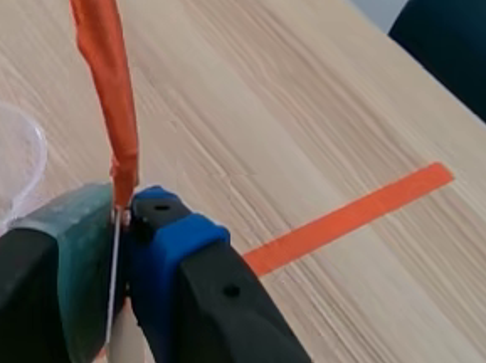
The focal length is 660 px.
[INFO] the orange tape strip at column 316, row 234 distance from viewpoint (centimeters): 45.8
